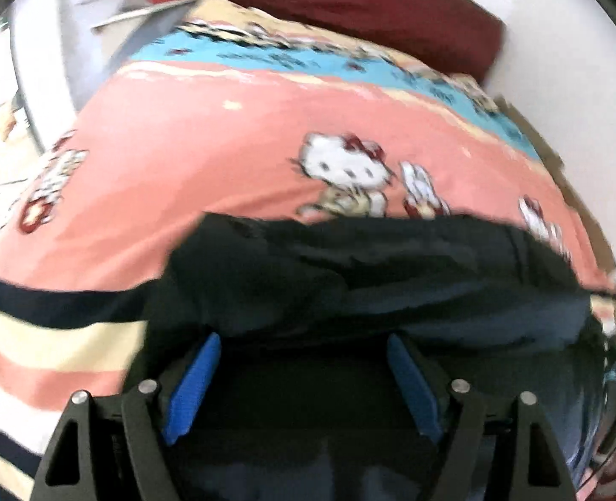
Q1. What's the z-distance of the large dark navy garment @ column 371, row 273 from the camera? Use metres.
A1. Approx. 0.140 m.

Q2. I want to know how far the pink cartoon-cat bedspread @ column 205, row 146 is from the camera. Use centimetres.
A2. Approx. 31.8 cm.

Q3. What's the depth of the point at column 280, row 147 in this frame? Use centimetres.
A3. Approx. 34.7 cm.

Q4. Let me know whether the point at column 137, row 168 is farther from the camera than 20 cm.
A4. Yes.

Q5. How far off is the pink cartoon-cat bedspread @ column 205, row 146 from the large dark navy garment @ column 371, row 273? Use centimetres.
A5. Approx. 29.2 cm.

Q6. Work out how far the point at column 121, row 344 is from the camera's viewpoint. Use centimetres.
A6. Approx. 16.3 cm.

